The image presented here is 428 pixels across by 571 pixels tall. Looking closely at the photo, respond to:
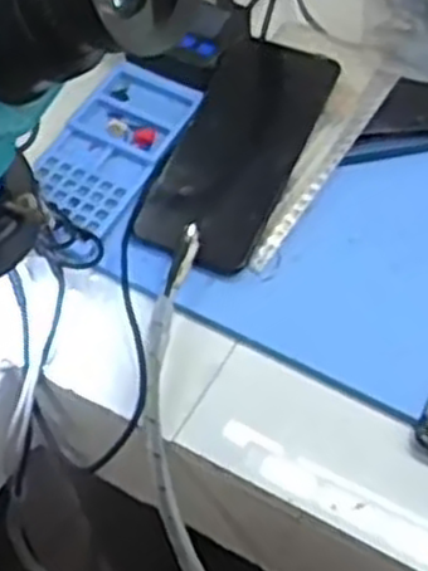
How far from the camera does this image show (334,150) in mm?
607

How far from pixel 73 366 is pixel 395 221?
219 millimetres

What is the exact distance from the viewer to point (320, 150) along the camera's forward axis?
1.988 ft

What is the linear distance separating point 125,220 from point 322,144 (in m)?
0.137

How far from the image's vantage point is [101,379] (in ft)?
1.744

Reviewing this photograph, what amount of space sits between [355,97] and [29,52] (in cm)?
36.3

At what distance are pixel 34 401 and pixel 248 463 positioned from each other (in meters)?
0.347

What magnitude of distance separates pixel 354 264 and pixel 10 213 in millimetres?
232

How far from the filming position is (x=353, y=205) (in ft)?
1.944

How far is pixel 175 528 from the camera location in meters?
0.514

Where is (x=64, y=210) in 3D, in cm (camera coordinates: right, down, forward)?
(-9.4, -4.7, 58.8)

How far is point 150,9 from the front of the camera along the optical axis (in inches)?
11.64

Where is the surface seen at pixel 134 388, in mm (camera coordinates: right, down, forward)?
(-46, 59, 529)

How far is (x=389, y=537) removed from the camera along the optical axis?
0.828 meters

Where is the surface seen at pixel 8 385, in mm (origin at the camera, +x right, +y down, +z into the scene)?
(-122, 59, 546)

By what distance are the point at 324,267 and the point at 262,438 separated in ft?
1.257

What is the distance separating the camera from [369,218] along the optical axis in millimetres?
589

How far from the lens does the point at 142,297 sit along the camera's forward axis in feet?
1.824
